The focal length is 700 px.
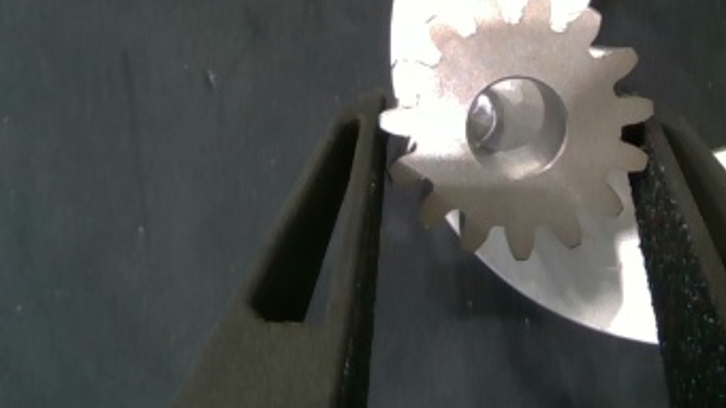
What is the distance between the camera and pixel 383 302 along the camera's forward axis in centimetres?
17.2

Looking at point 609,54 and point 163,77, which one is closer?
point 609,54

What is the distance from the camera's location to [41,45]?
0.176 meters

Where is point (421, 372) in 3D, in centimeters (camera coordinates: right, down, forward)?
(1.5, 4.1, 17.3)

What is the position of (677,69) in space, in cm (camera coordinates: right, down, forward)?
(7.4, -3.1, 15.3)

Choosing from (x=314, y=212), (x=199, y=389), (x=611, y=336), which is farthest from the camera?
(x=611, y=336)

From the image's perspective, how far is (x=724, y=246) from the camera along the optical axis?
0.294ft

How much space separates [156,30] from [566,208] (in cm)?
11.3

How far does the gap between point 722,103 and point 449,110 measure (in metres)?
0.087

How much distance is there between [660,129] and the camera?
10.4 centimetres

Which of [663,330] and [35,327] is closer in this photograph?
[663,330]

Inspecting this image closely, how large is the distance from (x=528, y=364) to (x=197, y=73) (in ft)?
0.350

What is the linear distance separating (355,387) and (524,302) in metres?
0.095

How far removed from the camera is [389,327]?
0.172 metres

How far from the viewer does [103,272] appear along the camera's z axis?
7.10 inches

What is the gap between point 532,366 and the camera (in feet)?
0.553

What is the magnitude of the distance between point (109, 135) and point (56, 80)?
0.019 metres

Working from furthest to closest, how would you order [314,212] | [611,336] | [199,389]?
[611,336], [314,212], [199,389]

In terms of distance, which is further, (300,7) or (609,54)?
(300,7)

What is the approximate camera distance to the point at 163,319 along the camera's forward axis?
0.180 m

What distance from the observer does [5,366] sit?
7.36 inches

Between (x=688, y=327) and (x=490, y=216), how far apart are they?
0.107ft

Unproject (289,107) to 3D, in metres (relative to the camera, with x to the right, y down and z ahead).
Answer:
(-0.017, -0.023, 0.169)
